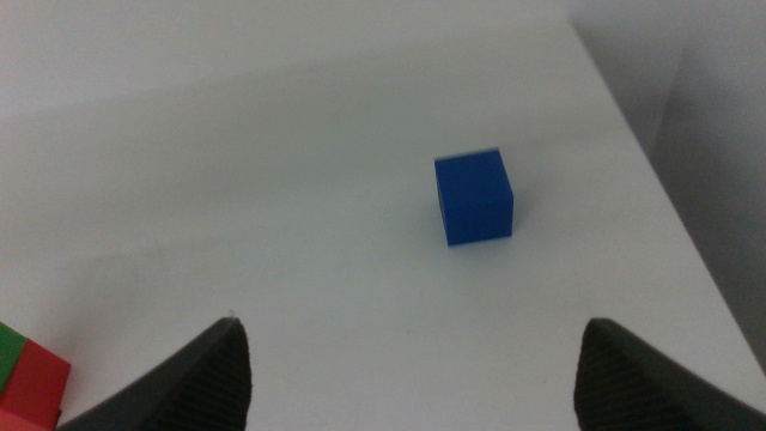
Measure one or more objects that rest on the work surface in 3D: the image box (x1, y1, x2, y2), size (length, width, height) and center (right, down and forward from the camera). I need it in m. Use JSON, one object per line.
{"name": "blue cube", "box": [434, 148, 513, 247], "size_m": [0.049, 0.047, 0.058], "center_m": [0.067, -0.008, 0.406]}

